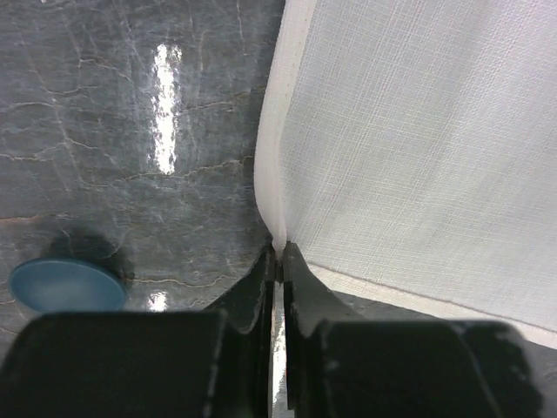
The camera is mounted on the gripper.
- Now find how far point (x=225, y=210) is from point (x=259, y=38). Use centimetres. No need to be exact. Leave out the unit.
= 7
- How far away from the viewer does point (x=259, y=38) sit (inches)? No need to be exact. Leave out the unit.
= 5
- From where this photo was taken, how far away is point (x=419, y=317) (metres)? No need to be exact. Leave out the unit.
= 0.17
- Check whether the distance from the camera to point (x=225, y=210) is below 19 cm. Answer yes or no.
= Yes
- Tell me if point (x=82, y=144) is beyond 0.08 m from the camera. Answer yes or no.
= Yes
